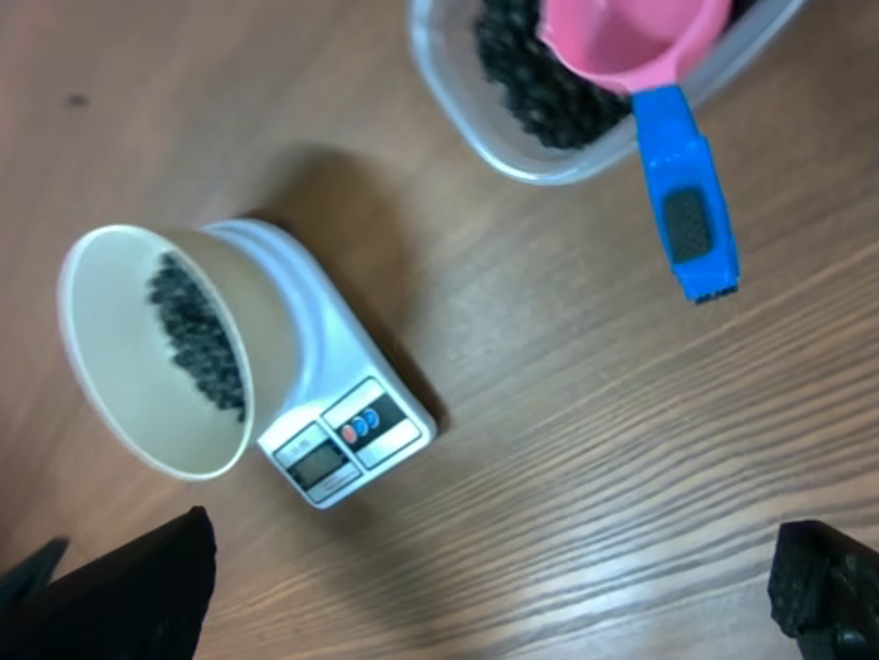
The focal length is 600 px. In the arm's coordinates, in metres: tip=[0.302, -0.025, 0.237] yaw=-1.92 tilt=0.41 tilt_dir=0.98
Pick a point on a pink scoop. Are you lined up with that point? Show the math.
Pink scoop: at (629, 43)
Where the gripper would land: (691, 252)
Gap right in the image ≈ -0.030 m
Gap up in the image ≈ 0.097 m
Image right, in the arm's axes = (cos(yaw), sin(yaw)) = (cos(-1.92), sin(-1.92)) = (-0.342, -0.940)
Image up, in the arm's axes = (-sin(yaw), cos(yaw)) = (0.940, -0.342)
Move = gap right · image right + gap up · image up = -0.030 · (-0.342, -0.940) + 0.097 · (0.940, -0.342) = (0.101, -0.005) m
Target = tip + move = (0.302, -0.025) + (0.101, -0.005) = (0.403, -0.030) m
Length of the move = √(0.101² + (-0.005)²) = 0.101 m
Lined up (within 0.02 m)? 0.101 ≥ 0.02, so no
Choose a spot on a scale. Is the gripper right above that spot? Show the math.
Scale: at (352, 428)
Where the gripper would land: (691, 252)
Gap right in the image ≈ -0.221 m
Gap up in the image ≈ -0.145 m
Image right, in the arm's axes = (cos(yaw), sin(yaw)) = (cos(-1.92), sin(-1.92)) = (-0.342, -0.940)
Image up, in the arm's axes = (-sin(yaw), cos(yaw)) = (0.940, -0.342)
Move = gap right · image right + gap up · image up = -0.221 · (-0.342, -0.940) + (-0.145) · (0.940, -0.342) = (-0.061, 0.257) m
Target = tip + move = (0.302, -0.025) + (-0.061, 0.257) = (0.241, 0.232) m
Length of the move = √((-0.061)² + 0.257²) = 0.264 m
Lined up (within 0.02 m)? 0.264 ≥ 0.02, so no
